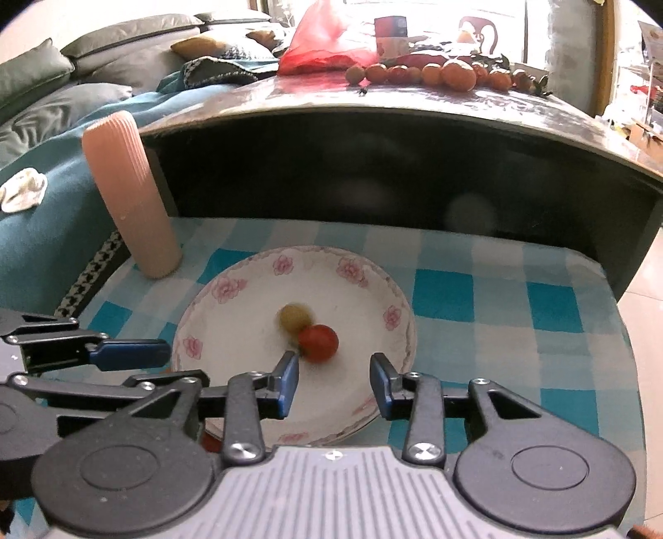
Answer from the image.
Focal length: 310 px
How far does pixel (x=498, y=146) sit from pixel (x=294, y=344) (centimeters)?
Roughly 22.9cm.
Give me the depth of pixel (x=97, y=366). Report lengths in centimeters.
Looks like 12.7cm.
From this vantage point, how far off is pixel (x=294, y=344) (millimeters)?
Maybe 225mm.
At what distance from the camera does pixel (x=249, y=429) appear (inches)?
Its depth is about 2.6in.
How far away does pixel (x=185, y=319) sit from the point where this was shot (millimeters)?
Its depth is about 219mm.
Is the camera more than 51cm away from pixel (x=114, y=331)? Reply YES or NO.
NO
